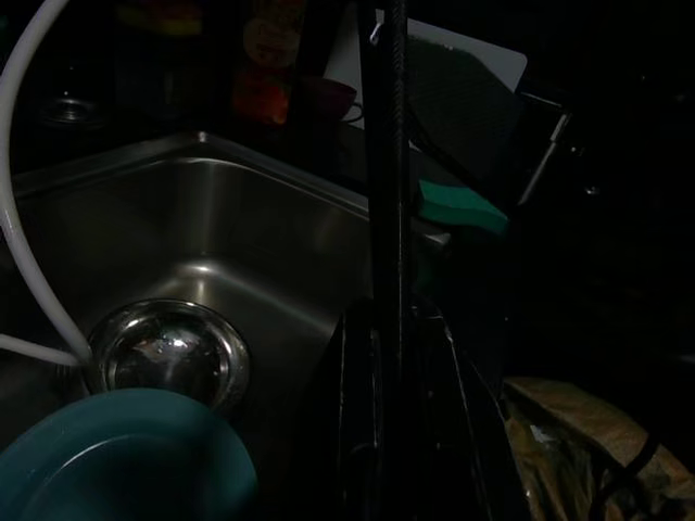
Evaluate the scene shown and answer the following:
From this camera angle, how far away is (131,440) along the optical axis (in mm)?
369

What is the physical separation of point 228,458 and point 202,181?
33.0 cm

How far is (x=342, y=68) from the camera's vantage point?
0.742m

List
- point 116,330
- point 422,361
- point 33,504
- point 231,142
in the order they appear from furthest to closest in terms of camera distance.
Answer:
1. point 231,142
2. point 116,330
3. point 33,504
4. point 422,361

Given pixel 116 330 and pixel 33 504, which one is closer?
pixel 33 504

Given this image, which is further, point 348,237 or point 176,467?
point 348,237

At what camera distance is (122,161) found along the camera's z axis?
1.540 feet

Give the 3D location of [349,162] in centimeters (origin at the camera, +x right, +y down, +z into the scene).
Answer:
(-0.6, -13.5, 62.1)

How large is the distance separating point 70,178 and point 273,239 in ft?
0.770

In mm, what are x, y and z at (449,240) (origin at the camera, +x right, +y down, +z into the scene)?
(113, -21, 525)

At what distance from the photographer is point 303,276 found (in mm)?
588

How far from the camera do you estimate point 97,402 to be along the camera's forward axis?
36.3cm

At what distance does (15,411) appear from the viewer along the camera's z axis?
406 millimetres

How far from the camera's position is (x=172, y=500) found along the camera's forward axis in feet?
1.164

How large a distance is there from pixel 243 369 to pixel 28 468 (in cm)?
20.4

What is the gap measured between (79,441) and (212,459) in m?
0.105

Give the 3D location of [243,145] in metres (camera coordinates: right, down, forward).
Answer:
(-0.144, -0.147, 0.579)

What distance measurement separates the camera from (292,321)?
59.0cm

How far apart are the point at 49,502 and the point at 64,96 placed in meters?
0.395

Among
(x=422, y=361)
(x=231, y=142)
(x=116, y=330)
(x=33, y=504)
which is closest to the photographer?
(x=422, y=361)

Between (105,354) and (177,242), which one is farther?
(177,242)

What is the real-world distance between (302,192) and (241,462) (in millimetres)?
318

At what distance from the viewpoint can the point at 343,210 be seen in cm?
55.1
